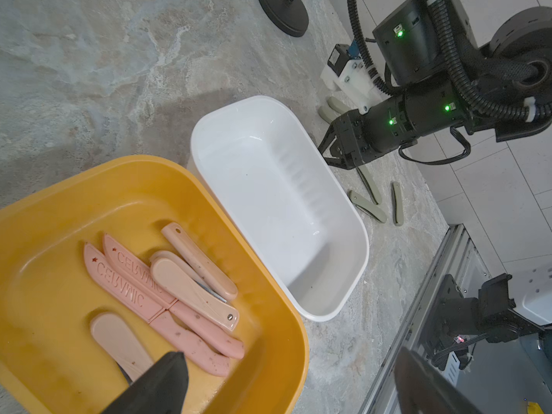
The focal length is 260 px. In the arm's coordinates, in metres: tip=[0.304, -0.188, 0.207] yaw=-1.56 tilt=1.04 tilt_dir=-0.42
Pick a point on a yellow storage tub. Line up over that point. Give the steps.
Yellow storage tub: at (22, 299)
Going straight down, the gripper lands at: (175, 345)
Offset right in the image ~ -0.113 m
Offset up in the image ~ 0.031 m
Image right, in the arm's axes = (cos(yaw), sin(yaw)) = (cos(-1.56), sin(-1.56)) = (0.011, -1.000)
Image up, in the arm's axes = (-sin(yaw), cos(yaw)) = (1.000, 0.011)
Move = offset right * image right + offset up * image up = -0.113 * (0.011, -1.000) + 0.031 * (1.000, 0.011) = (0.030, 0.113) m
Target = tip + move = (0.304, -0.188) + (0.030, 0.113) = (0.334, -0.075) m
Length of the move = sqrt(0.030**2 + 0.113**2) = 0.117 m
Lined up before moving (within 0.02 m)? 0.117 >= 0.02, so no
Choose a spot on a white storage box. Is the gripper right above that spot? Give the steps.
White storage box: at (258, 164)
Going straight down, the gripper lands at: (175, 345)
Offset right in the image ~ 0.068 m
Offset up in the image ~ 0.206 m
Image right, in the arm's axes = (cos(yaw), sin(yaw)) = (cos(-1.56), sin(-1.56)) = (0.011, -1.000)
Image up, in the arm's axes = (-sin(yaw), cos(yaw)) = (1.000, 0.011)
Move = offset right * image right + offset up * image up = 0.068 * (0.011, -1.000) + 0.206 * (1.000, 0.011) = (0.207, -0.066) m
Target = tip + move = (0.304, -0.188) + (0.207, -0.066) = (0.511, -0.254) m
Length of the move = sqrt(0.207**2 + (-0.066)**2) = 0.217 m
Lined up (within 0.02 m)? 0.217 >= 0.02, so no
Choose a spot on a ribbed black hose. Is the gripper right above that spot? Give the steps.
Ribbed black hose: at (492, 109)
Going straight down, the gripper lands at: (175, 345)
Offset right in the image ~ 0.180 m
Offset up in the image ~ 0.175 m
Image right, in the arm's axes = (cos(yaw), sin(yaw)) = (cos(-1.56), sin(-1.56)) = (0.011, -1.000)
Image up, in the arm's axes = (-sin(yaw), cos(yaw)) = (1.000, 0.011)
Move = offset right * image right + offset up * image up = 0.180 * (0.011, -1.000) + 0.175 * (1.000, 0.011) = (0.177, -0.178) m
Target = tip + move = (0.304, -0.188) + (0.177, -0.178) = (0.481, -0.366) m
Length of the move = sqrt(0.177**2 + (-0.178)**2) = 0.251 m
Lined up (within 0.02 m)? 0.251 >= 0.02, so no
